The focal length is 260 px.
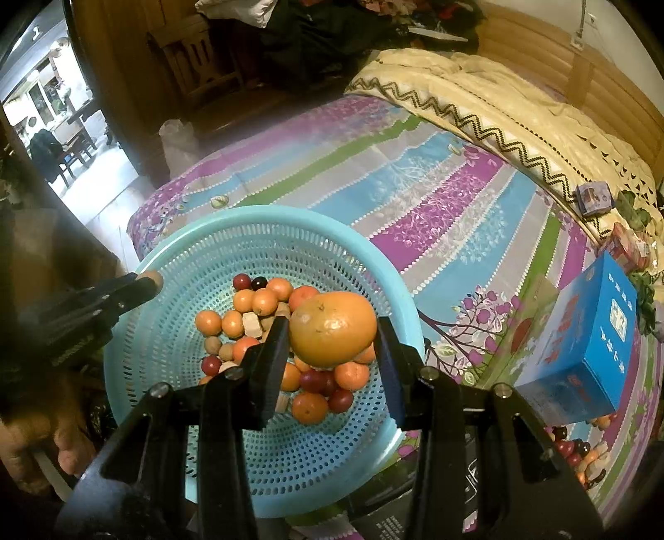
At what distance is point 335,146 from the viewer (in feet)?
1.788

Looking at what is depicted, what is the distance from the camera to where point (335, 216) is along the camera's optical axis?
42.9cm

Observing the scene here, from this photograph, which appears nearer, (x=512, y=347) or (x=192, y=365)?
(x=512, y=347)

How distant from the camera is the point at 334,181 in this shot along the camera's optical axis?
1.562 feet

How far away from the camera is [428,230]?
414 mm

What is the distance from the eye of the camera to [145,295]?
157 millimetres

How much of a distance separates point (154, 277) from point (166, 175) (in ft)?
4.535

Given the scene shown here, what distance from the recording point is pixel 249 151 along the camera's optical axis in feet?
1.859

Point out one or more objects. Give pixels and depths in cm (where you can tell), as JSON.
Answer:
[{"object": "light blue perforated basket", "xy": [166, 266], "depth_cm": 28.6}, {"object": "blue box", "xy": [589, 332]}, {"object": "cream quilt", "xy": [498, 108], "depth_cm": 57.2}, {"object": "large orange", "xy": [334, 328], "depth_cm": 10.5}]

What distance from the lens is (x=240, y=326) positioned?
1.030 feet

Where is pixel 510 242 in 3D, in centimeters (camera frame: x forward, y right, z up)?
(39.1, 34.5, 4.0)

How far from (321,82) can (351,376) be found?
1.215 meters

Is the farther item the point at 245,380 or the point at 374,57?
the point at 374,57

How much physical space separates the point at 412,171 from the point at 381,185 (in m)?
0.092

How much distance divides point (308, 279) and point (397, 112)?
585 mm

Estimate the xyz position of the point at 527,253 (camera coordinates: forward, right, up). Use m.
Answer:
(0.376, 0.380, 0.020)

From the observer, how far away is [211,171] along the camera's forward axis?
523mm

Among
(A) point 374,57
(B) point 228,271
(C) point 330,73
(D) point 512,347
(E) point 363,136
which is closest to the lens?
(D) point 512,347
